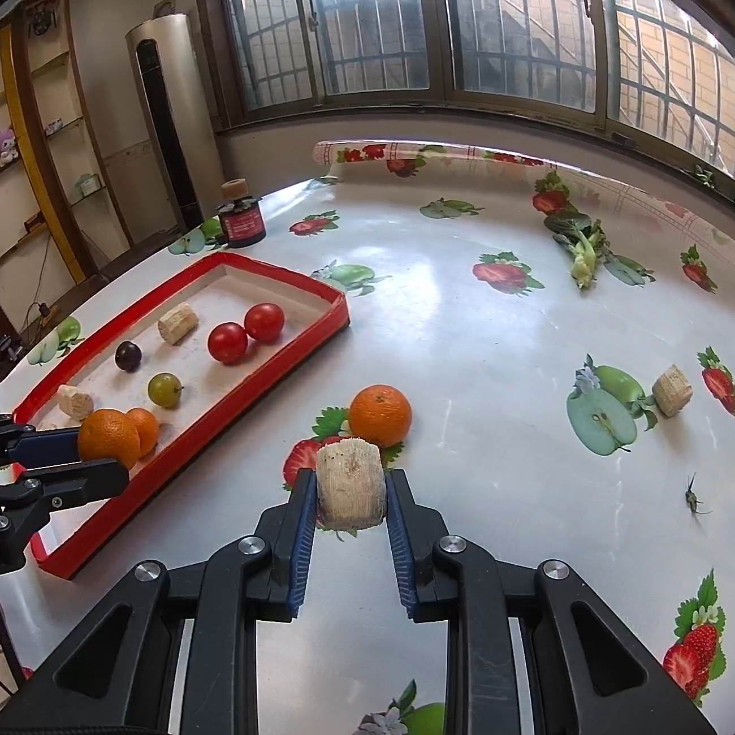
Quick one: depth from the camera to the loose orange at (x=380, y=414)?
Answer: 18.4 cm
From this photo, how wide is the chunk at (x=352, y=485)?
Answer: 2.2 cm
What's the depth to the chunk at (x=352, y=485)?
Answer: 10.9 cm
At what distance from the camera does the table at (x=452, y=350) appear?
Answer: 24.8 cm
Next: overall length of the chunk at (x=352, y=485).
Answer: 3.3 cm
